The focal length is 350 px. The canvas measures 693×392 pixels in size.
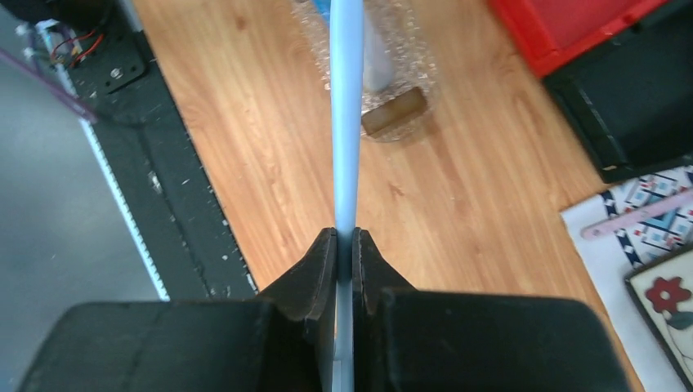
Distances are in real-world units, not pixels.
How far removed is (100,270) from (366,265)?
50.2 centimetres

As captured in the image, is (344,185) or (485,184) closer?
(344,185)

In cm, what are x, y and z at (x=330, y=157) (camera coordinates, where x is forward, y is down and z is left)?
(40.3, -4.2, 1.4)

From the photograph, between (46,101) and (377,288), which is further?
(46,101)

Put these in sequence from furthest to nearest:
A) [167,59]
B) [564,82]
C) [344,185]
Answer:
1. [167,59]
2. [564,82]
3. [344,185]

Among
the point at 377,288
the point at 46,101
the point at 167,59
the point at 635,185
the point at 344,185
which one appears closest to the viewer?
the point at 377,288

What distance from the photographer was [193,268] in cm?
44.2

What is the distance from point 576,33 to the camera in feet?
1.132

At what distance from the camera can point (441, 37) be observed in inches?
14.54

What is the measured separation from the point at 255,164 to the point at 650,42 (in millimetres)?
424

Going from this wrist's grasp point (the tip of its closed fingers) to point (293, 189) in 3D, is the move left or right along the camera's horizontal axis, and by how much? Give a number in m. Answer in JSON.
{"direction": "left", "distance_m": 0.052}

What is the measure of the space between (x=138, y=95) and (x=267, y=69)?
0.169 meters

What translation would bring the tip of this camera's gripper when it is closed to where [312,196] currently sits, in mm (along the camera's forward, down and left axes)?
(262, -15, 29)

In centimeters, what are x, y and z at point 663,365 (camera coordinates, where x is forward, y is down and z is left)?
(36.4, 17.9, -33.4)

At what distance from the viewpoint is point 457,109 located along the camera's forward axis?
375mm

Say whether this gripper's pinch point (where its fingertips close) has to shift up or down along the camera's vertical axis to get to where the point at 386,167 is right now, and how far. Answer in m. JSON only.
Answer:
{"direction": "up", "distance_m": 0.048}

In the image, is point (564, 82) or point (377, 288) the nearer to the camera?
point (377, 288)

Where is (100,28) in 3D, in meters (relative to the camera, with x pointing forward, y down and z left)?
(0.414, -0.198, 0.289)

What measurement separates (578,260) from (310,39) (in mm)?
377

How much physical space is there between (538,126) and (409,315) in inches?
15.48

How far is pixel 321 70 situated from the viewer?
1.289 ft

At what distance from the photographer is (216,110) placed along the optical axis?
41.9 centimetres

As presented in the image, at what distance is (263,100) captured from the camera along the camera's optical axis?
0.408m

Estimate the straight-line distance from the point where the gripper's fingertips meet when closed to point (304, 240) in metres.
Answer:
0.275

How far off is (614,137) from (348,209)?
34.9 centimetres

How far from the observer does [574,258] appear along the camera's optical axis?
37.1 centimetres

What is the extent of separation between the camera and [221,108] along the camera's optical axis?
0.418m
